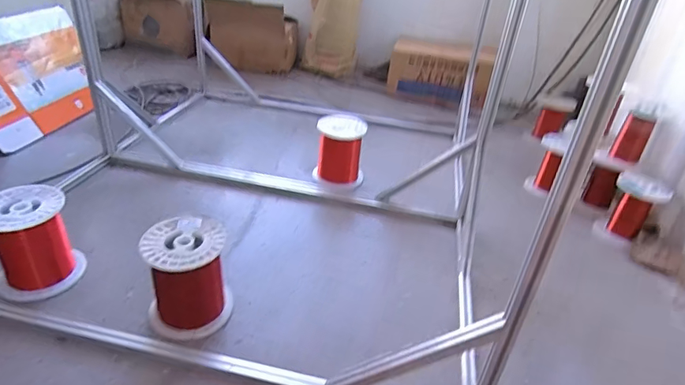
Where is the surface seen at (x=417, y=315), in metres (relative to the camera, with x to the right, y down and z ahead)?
(0.208, 0.345, 1.243)

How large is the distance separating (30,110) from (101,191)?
472 mm

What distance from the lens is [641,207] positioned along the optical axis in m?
1.546

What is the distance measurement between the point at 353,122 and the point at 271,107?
0.915 m

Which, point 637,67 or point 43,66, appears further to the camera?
point 43,66

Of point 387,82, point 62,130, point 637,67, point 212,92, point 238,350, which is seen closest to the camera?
point 238,350

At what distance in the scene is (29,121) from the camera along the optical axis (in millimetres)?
1824

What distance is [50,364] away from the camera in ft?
3.296

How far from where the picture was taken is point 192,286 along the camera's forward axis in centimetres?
110.3

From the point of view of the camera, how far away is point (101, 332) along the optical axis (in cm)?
109.5

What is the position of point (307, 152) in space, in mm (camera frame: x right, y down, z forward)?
(-166, -188, 2102)

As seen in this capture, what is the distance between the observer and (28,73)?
1.888m

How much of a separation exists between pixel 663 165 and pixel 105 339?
1927 mm

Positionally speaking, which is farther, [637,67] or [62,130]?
[62,130]

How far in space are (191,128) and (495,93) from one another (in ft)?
4.805

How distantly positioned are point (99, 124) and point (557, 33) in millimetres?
2116

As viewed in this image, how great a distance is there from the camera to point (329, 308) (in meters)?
1.269

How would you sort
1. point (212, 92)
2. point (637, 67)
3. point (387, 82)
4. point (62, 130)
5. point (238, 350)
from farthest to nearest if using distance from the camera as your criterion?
point (387, 82)
point (212, 92)
point (62, 130)
point (637, 67)
point (238, 350)

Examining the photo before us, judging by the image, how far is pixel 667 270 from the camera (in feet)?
4.711

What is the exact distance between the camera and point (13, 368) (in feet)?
3.251

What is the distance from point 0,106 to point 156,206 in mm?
875

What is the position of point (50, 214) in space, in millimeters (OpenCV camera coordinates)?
(-740, 57, 1130)

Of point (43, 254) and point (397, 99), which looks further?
point (397, 99)
